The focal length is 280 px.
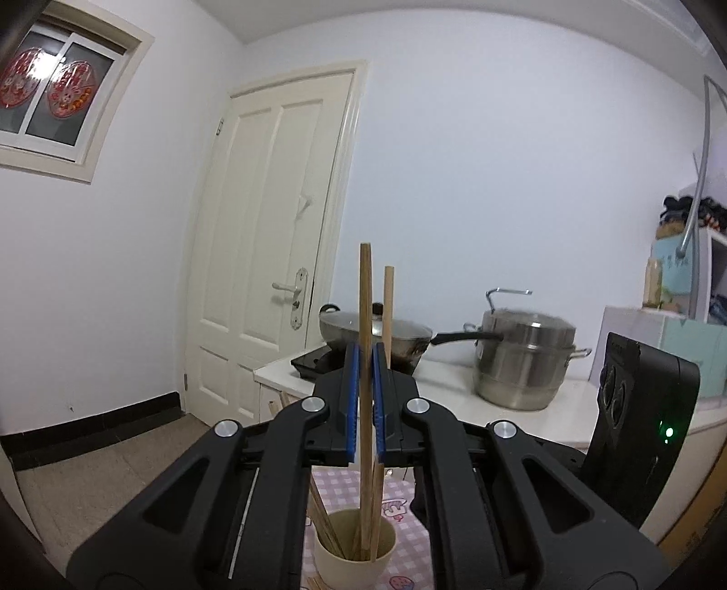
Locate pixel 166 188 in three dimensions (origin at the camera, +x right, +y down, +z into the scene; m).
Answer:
(-1.070, -0.494, 1.170)

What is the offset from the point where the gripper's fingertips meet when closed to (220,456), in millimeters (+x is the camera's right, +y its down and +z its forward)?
(-34, 6, -81)

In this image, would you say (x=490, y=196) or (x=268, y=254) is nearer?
(x=490, y=196)

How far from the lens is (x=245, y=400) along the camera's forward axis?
4.030 feet

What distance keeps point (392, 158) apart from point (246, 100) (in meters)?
1.009

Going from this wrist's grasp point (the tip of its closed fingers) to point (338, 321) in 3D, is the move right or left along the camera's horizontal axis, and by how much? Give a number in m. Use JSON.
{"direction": "left", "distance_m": 0.070}

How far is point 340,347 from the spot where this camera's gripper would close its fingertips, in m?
0.592

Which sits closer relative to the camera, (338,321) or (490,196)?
(338,321)

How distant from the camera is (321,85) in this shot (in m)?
1.129

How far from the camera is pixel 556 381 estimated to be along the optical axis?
561mm

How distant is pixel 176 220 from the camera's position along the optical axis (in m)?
1.282

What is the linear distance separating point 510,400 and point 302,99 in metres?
1.480

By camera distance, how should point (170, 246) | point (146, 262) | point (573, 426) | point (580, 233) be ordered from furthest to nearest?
point (170, 246)
point (146, 262)
point (580, 233)
point (573, 426)

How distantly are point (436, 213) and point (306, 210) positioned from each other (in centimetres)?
52.4

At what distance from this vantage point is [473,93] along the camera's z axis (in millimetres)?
922

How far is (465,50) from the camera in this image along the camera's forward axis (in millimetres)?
922

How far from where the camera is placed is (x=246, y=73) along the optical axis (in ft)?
4.250

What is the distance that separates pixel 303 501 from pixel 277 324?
3.875 ft

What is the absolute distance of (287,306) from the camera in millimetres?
1138

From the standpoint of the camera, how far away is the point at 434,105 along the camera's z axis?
0.972m

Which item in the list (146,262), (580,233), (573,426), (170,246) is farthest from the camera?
(170,246)

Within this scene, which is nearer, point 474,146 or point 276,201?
point 474,146

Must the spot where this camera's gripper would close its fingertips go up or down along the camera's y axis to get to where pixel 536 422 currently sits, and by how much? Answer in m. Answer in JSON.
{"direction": "down", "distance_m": 0.296}

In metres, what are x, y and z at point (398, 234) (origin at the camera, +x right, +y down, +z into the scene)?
(0.116, -0.169, 1.014)

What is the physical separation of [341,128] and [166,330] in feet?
4.643

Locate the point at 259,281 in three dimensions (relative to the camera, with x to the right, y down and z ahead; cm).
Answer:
(-47.6, 0.4, 119.0)

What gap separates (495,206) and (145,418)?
6.750ft
